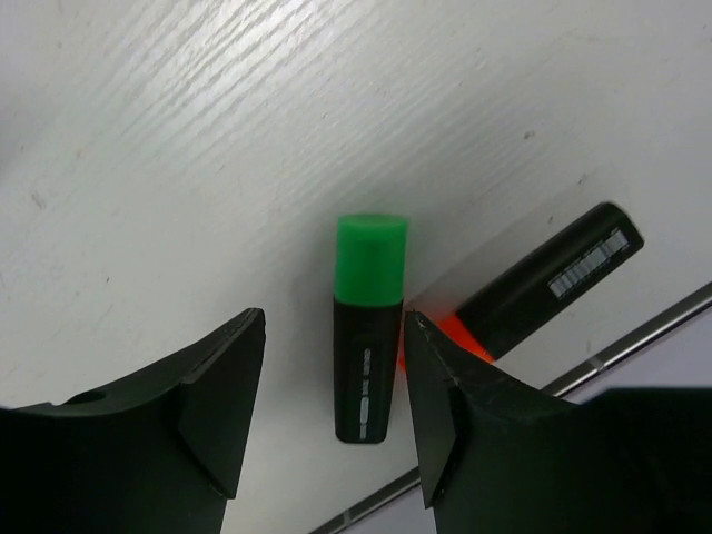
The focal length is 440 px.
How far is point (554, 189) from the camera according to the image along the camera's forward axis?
16.8cm

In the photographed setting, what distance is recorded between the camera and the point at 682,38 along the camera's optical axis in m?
0.149

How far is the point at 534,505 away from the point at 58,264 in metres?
0.191

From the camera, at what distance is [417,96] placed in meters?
0.155

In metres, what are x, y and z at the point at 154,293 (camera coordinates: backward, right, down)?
(-0.182, -0.081, 0.009)

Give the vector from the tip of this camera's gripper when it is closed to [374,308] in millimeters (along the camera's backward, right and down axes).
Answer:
(-18, 16, -2)

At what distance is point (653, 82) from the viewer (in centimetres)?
15.4

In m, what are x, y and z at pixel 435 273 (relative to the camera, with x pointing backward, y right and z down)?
(-0.180, 0.036, 0.001)

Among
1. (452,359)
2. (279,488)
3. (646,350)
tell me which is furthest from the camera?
(279,488)

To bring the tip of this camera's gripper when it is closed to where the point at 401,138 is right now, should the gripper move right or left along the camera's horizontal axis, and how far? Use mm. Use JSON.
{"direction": "right", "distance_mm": 25}

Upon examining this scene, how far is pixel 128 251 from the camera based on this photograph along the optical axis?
0.574ft

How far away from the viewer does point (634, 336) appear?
191 mm

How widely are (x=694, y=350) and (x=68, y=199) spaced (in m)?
0.271

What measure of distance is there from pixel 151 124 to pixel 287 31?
5.9cm

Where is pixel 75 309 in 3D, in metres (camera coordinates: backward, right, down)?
(-0.184, -0.116, 0.016)

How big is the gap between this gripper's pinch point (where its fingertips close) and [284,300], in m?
0.040

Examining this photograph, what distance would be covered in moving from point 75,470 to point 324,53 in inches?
5.54

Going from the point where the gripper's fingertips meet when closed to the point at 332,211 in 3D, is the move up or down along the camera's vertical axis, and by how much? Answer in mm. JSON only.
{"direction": "up", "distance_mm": 40}

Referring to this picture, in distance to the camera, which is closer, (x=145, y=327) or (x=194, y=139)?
(x=194, y=139)

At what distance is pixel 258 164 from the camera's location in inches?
6.42

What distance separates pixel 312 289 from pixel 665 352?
0.522ft

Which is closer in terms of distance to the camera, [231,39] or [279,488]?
[231,39]

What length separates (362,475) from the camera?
219 millimetres

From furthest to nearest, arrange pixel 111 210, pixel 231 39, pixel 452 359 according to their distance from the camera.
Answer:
pixel 111 210, pixel 231 39, pixel 452 359

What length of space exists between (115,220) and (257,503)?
15.7 cm

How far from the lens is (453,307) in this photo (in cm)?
18.5
